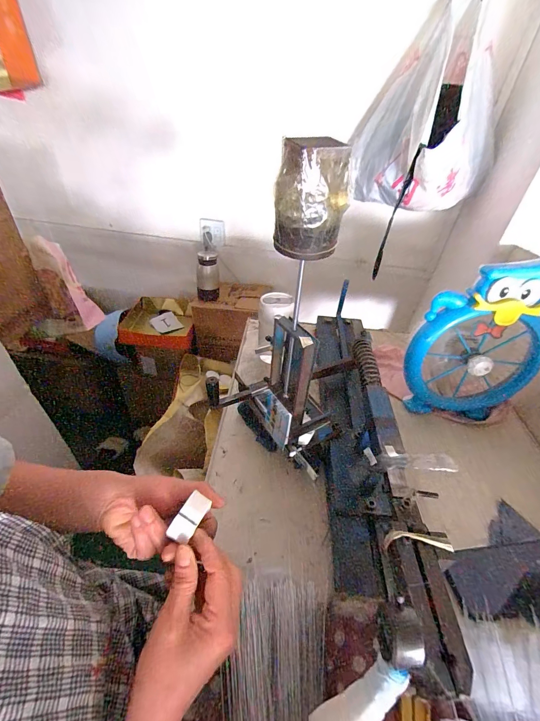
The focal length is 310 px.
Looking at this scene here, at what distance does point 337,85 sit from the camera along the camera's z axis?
2.494 ft

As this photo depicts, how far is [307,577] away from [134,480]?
0.260 meters

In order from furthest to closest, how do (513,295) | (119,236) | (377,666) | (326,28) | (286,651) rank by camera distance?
(119,236)
(326,28)
(513,295)
(286,651)
(377,666)

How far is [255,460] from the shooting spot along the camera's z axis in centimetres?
53.3

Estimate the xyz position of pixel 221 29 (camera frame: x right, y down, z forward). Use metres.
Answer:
(-0.082, -0.540, 0.523)

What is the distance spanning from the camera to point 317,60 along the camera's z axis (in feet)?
2.144

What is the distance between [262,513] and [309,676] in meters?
0.185

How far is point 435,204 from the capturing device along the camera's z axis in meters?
0.854

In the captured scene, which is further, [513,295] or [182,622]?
[513,295]

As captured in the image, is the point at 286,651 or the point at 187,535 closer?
the point at 187,535

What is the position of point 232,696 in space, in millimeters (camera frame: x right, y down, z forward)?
(-38, 335, 295)

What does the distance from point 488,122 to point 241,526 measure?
1101 mm

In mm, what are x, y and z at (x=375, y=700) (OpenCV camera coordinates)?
(81, 264, 232)

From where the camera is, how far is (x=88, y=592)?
0.868 ft

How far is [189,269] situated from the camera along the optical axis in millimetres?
1313

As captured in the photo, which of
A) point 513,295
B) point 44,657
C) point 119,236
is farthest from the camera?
point 119,236

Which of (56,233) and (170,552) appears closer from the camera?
(170,552)

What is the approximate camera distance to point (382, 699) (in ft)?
0.761

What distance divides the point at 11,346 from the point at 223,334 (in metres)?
0.651

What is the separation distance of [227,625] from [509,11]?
1209 mm

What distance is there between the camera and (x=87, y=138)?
1128 millimetres

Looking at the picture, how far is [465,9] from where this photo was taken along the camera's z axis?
0.706 metres

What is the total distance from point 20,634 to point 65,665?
4.1 cm
